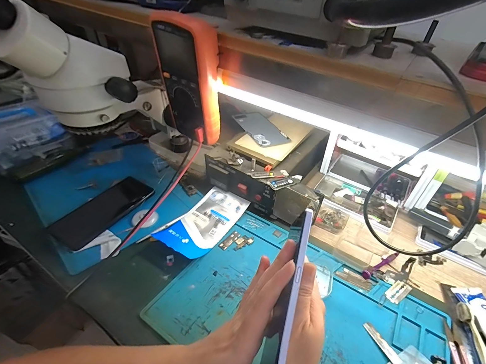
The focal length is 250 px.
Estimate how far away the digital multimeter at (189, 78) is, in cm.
37.3
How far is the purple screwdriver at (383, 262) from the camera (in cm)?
42.3
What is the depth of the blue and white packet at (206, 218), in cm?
45.5
